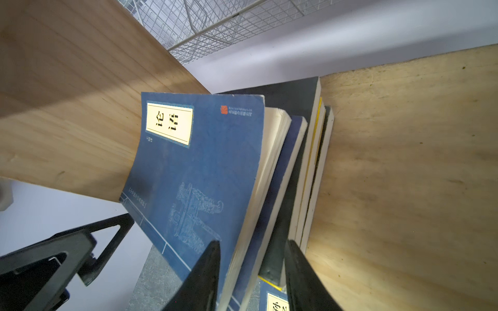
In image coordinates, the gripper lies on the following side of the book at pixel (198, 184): right.
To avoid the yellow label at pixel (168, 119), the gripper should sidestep right.
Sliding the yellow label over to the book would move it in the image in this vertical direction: down.
